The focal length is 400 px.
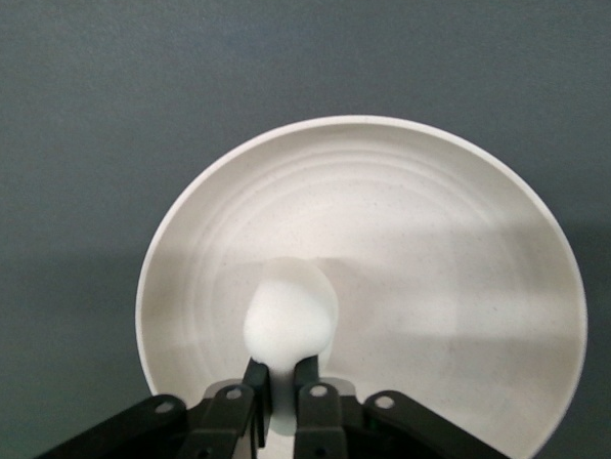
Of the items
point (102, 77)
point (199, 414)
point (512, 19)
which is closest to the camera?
point (199, 414)

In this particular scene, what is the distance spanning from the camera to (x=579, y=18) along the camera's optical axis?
0.541 feet

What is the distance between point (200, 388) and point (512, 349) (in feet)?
0.512

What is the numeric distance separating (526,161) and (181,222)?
0.161m

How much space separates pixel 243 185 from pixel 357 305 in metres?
0.082

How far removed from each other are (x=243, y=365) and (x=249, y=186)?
9.6cm

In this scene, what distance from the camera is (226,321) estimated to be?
20.6 cm

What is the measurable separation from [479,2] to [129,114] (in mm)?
166

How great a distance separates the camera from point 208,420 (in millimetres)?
104

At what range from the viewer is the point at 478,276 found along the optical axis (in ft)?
0.609

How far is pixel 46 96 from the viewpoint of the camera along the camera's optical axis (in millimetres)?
194

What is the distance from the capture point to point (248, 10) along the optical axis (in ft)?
0.577

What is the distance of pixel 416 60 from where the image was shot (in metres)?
0.175

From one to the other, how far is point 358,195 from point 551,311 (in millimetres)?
100

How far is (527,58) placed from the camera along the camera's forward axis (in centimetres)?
17.0

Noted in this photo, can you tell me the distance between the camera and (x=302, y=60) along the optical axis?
0.179 m

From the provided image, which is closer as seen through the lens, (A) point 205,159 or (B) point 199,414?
(B) point 199,414

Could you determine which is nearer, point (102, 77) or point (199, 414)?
point (199, 414)

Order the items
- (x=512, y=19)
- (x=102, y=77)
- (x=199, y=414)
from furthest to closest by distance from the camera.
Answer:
(x=102, y=77), (x=512, y=19), (x=199, y=414)

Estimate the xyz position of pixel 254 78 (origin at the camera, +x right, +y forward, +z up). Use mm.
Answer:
(-24, 183, 70)

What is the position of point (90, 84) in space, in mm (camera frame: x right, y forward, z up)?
(-103, 190, 69)

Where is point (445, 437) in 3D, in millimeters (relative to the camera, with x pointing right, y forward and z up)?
(34, 96, -51)

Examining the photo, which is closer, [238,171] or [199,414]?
[199,414]
